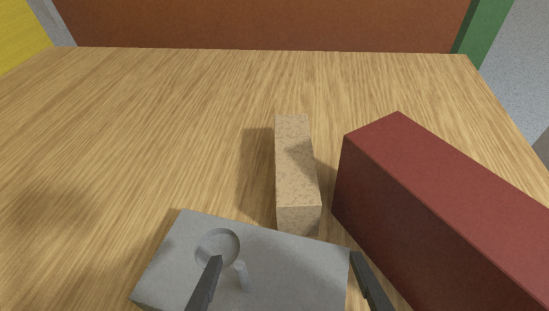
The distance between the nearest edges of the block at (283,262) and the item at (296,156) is 0.7 cm.
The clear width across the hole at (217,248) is 3.6 cm.
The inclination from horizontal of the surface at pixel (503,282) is 90 deg.
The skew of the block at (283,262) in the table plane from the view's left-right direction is 16 deg.
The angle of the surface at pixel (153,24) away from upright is 0 deg.
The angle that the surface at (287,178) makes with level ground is 0 deg.
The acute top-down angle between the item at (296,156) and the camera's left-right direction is 89 deg.
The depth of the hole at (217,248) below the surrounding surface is 1.0 cm.
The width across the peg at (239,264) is 0.7 cm.
